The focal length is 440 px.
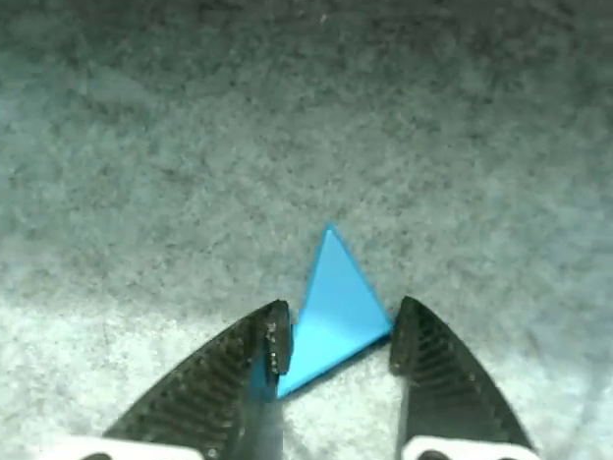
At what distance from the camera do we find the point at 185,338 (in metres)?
0.13

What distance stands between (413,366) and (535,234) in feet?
0.20

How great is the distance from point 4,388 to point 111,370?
3.1cm

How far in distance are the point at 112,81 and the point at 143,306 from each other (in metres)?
0.07

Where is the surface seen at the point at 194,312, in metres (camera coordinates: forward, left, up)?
(0.127, 0.032, -0.023)

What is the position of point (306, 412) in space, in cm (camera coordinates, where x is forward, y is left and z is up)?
(12.0, 0.0, -4.9)

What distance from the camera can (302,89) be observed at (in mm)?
140

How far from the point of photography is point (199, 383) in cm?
9.2

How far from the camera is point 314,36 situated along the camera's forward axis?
144mm

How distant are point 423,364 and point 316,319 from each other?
0.097ft

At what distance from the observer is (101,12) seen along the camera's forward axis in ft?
0.49

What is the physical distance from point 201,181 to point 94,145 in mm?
36

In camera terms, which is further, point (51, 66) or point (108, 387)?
point (51, 66)

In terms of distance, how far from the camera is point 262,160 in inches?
5.34

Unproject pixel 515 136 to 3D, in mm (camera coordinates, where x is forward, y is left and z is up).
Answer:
(133, -63, 28)

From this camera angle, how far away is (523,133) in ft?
0.43

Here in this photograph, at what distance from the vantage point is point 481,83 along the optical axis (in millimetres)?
137

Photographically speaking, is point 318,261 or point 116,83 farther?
point 116,83

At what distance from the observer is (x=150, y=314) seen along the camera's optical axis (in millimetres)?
128

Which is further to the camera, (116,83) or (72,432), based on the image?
(116,83)

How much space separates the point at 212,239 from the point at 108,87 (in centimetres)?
6.1
